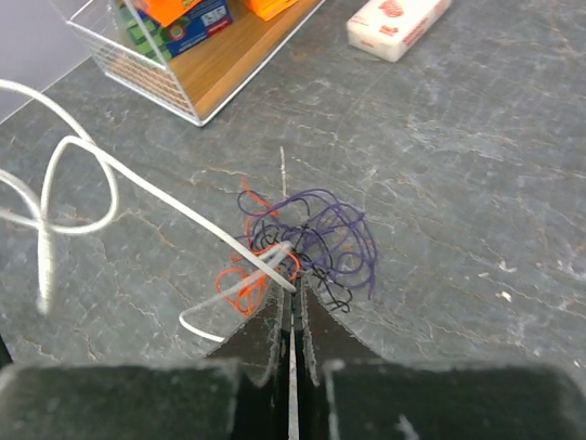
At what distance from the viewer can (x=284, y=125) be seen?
461 mm

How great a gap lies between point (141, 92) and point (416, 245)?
15.23 inches

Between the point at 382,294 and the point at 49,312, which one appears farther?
the point at 49,312

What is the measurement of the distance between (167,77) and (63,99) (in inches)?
8.62

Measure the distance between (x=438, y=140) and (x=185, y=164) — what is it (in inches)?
10.38

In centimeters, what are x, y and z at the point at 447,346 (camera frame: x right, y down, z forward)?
(11.8, 9.7, 31.8)

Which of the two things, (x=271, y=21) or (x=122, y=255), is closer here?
(x=122, y=255)

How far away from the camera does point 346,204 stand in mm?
397

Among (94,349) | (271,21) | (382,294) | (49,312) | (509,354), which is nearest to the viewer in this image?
(509,354)

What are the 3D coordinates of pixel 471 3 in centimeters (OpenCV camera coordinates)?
(20.5, -24.8, 48.7)

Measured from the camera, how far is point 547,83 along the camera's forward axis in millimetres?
412

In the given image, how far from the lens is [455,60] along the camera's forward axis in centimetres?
45.2

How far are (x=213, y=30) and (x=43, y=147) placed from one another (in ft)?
0.845

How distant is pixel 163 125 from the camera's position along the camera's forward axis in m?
0.502

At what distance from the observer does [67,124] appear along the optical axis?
1.779 feet

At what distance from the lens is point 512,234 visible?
348 millimetres

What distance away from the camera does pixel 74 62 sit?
1.988 ft

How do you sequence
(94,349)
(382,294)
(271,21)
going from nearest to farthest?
(382,294) → (94,349) → (271,21)

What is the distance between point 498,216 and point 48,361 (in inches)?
16.73

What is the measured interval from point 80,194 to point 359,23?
0.364 meters

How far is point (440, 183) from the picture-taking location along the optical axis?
38.5 centimetres

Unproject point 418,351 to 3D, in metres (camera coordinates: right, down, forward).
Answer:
(0.097, 0.101, 0.321)

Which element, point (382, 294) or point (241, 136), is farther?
point (241, 136)
